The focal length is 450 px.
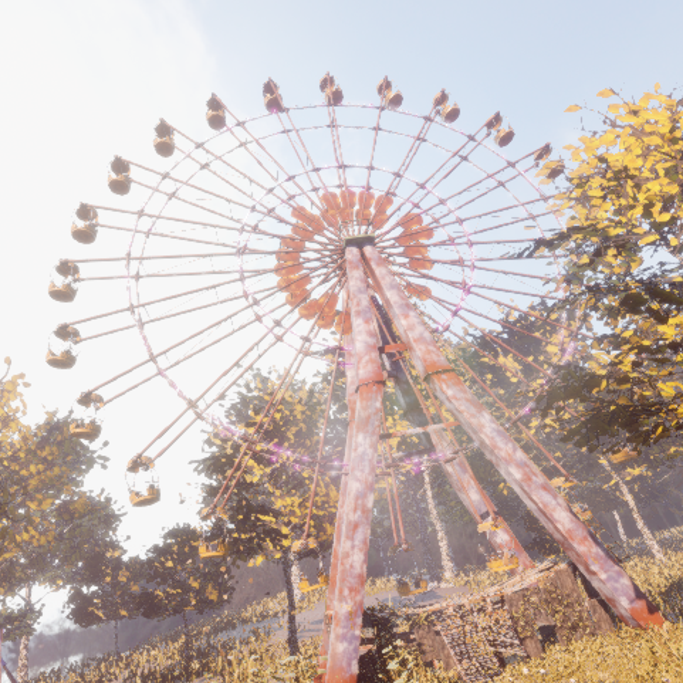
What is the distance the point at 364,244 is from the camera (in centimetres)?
3356

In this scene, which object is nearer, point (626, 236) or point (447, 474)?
point (626, 236)

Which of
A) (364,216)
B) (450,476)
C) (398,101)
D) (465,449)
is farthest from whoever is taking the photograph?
(398,101)

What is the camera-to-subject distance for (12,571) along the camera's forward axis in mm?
42560

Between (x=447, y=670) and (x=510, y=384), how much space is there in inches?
1463

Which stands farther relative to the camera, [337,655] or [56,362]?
[56,362]

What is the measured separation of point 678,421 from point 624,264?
6.68 meters

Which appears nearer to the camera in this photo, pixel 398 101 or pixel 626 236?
pixel 626 236

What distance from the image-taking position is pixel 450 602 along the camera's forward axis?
22.6m

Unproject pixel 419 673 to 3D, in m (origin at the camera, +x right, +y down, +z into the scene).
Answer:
(3.23, 13.84, 17.75)

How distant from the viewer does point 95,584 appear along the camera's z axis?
145ft

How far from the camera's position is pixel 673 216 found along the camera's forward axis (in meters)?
18.2

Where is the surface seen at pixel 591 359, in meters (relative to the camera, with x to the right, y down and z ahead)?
(9.01, 0.78, 16.95)

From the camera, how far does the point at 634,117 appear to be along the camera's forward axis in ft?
56.8

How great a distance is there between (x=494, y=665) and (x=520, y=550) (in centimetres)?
903

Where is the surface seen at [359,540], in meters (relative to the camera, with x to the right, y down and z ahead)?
(0.86, 9.67, 21.13)

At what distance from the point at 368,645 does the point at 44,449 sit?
38.6 metres

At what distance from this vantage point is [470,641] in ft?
65.6

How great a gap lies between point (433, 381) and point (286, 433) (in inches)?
542

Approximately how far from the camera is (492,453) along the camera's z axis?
24.8 metres

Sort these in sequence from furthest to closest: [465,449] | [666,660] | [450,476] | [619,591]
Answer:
1. [450,476]
2. [465,449]
3. [619,591]
4. [666,660]

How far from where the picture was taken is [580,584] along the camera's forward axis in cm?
3871

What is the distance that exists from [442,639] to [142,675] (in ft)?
95.2
